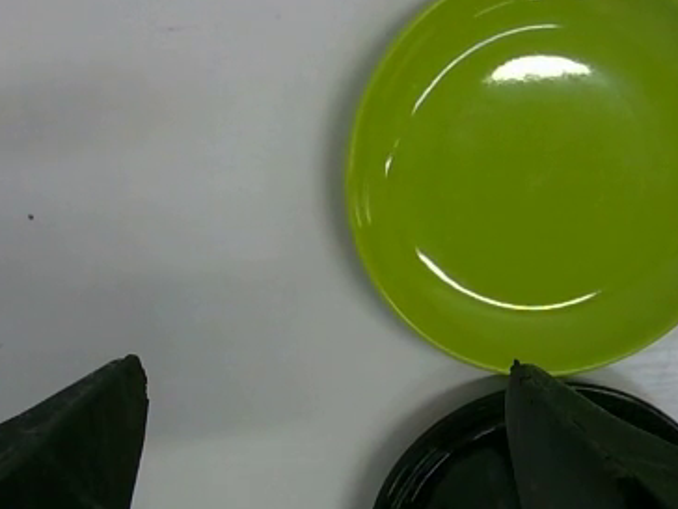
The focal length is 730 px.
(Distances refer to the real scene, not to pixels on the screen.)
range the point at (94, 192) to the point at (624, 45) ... 0.203 meters
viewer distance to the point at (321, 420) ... 0.300 meters
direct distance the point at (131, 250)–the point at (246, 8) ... 0.101 meters
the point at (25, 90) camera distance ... 0.274 meters
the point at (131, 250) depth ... 0.287 meters
